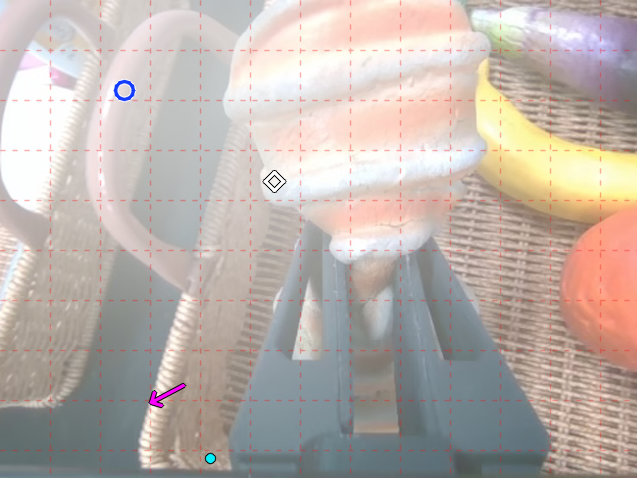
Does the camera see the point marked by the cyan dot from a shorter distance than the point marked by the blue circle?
Nope.
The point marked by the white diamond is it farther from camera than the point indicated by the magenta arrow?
Nope.
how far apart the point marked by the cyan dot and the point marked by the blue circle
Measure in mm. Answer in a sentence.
The point marked by the blue circle lies at a distance from the point marked by the cyan dot of about 162 millimeters.
